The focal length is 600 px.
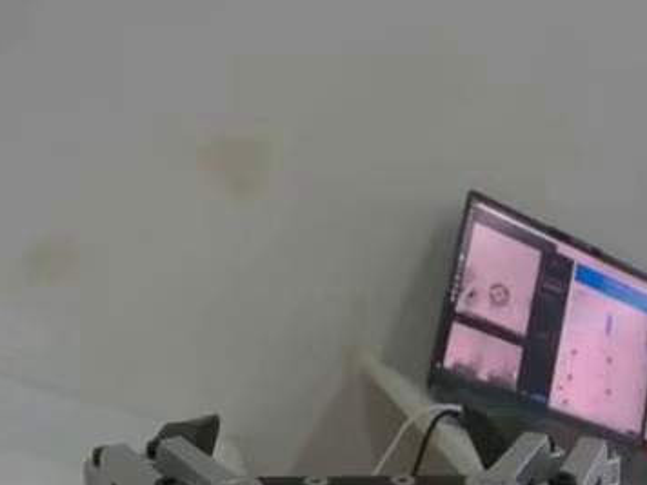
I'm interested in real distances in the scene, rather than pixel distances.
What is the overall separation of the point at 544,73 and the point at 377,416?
515 mm

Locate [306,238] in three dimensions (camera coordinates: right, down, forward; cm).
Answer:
(-2.2, -0.3, 75.3)

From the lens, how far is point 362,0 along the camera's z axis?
0.746 metres

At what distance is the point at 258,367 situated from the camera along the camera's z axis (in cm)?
75.0

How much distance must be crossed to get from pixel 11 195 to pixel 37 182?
0.030 metres

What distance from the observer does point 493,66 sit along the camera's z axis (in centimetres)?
80.6

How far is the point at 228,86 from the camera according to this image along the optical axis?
0.708 meters

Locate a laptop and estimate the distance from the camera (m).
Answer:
(560, 331), 0.793 m

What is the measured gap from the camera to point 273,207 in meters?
0.737

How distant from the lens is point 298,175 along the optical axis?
0.743m

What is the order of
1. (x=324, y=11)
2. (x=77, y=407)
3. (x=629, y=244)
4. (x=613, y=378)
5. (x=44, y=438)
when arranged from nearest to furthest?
(x=44, y=438), (x=77, y=407), (x=324, y=11), (x=613, y=378), (x=629, y=244)

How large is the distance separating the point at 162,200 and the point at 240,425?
11.73 inches

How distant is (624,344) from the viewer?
0.834 meters

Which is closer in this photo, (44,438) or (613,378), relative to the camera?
(44,438)

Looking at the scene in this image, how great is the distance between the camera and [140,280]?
697mm

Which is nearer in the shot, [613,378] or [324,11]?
[324,11]

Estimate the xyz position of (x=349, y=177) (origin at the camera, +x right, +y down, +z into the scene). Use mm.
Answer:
(32, -81, 762)

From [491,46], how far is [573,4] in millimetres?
138
